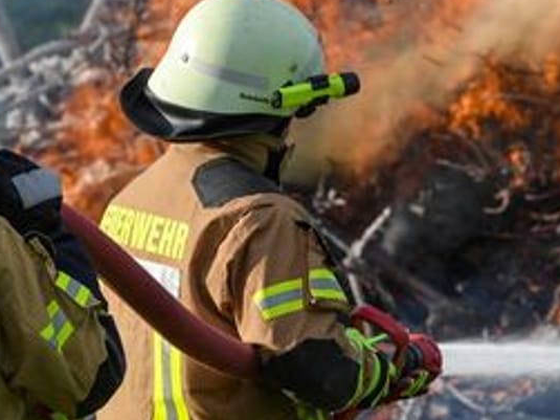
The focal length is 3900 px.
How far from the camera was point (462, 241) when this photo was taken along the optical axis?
16.1m

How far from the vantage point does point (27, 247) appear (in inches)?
250

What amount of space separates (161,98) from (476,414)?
670cm

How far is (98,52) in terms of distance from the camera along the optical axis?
1639 centimetres

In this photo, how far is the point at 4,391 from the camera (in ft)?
21.0

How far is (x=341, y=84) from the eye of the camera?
7.94 metres

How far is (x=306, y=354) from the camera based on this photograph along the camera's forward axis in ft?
24.1

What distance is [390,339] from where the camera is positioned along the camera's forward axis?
25.8ft

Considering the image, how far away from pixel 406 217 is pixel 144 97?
8010mm

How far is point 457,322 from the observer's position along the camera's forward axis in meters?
15.8

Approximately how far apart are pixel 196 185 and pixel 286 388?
0.50 metres

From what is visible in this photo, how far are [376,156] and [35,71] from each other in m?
1.52

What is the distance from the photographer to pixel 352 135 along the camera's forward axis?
16.3 meters

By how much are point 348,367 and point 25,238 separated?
46.6 inches

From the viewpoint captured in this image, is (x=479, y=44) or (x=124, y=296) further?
(x=479, y=44)

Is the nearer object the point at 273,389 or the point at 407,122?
the point at 273,389

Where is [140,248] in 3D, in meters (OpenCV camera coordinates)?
(-0.28, 0.08, 7.84)

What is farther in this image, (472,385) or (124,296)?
(472,385)

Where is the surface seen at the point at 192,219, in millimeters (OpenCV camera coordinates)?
(-172, 18, 7638)

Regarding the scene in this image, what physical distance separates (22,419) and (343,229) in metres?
9.80

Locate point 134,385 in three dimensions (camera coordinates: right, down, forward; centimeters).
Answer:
(-29, 36, 789)
